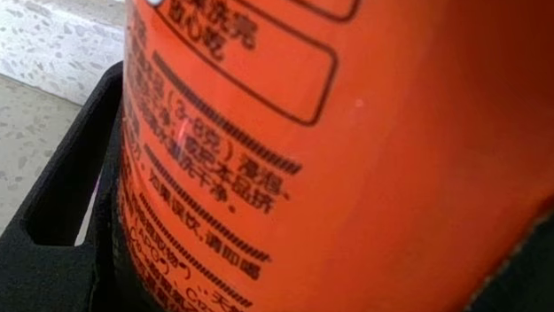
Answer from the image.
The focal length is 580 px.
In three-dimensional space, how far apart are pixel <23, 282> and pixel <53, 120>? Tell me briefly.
A straight line from pixel <23, 282> to pixel <53, 120> would be 0.143 m long.
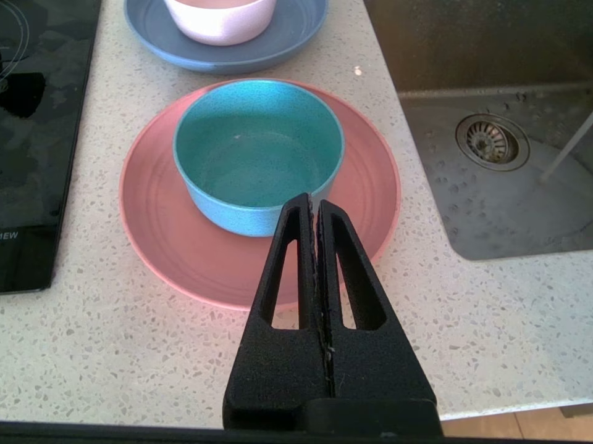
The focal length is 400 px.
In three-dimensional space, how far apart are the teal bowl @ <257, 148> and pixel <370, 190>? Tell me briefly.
A straight line from the teal bowl @ <257, 148> to pixel <370, 190> would be 0.094 m long.
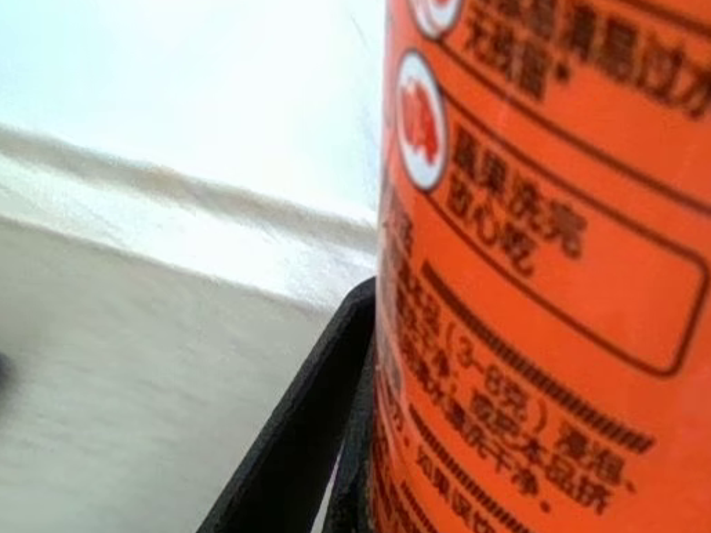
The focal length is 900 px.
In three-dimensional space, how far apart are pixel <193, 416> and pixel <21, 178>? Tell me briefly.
A straight line from pixel <193, 416> to pixel <21, 178> would be 0.123 m long.
